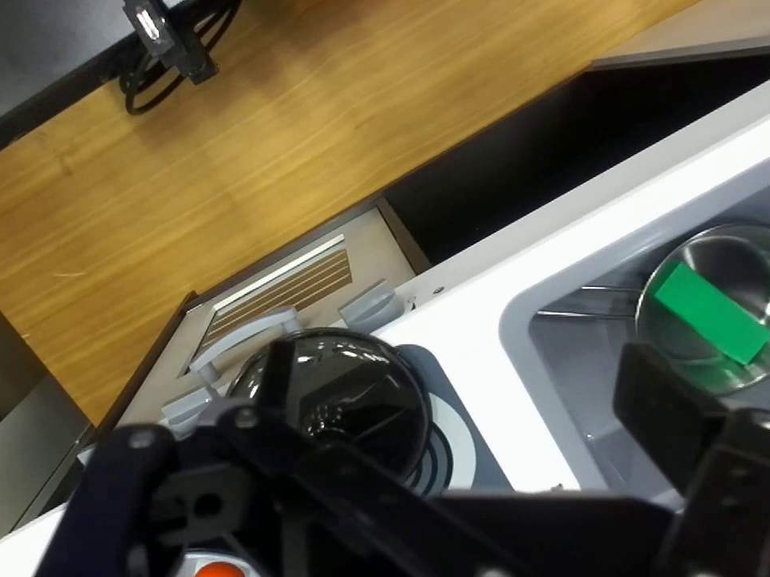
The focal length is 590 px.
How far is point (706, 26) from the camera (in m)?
0.572
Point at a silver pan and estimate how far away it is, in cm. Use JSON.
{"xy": [740, 260], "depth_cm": 39.7}
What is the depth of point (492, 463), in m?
0.368
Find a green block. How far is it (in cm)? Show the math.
Location: (711, 312)
Edges: (698, 332), (727, 296)
Size in the image = sqrt((727 - 698)**2 + (332 - 296)**2) = 46 px
Physical size ~ 3.0 cm
Depth = focal length * physical size / size in the image = 590 * 3.0 / 46 = 38.5 cm
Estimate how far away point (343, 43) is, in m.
0.767
